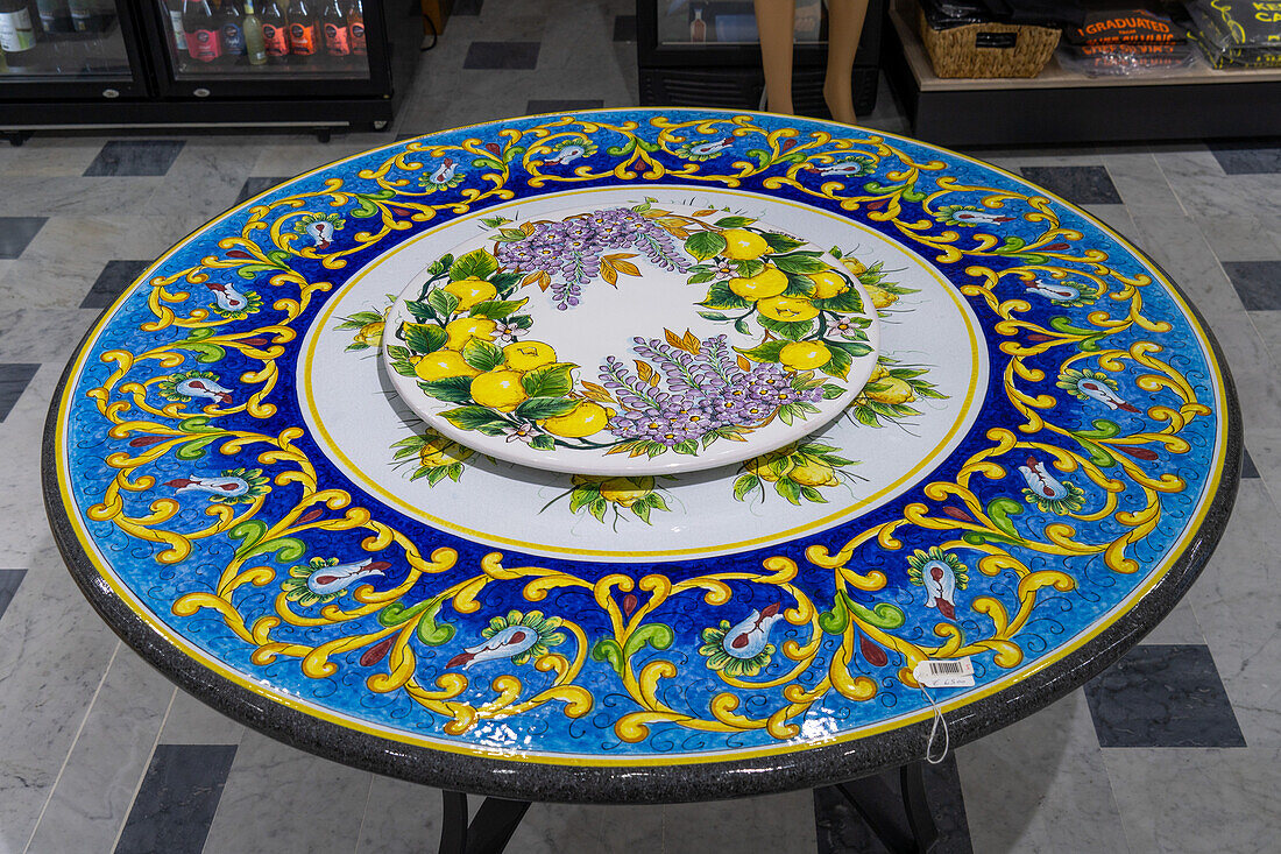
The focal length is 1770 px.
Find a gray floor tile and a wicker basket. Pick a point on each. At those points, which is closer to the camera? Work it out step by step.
Gray floor tile: at (1163, 700), depth ≈ 280.2 cm
Wicker basket: at (988, 49), depth ≈ 426.6 cm
Depths: 280.2 < 426.6
Closer to the camera: gray floor tile
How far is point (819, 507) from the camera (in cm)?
203.4
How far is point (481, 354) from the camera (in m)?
2.25
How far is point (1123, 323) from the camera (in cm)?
231.4
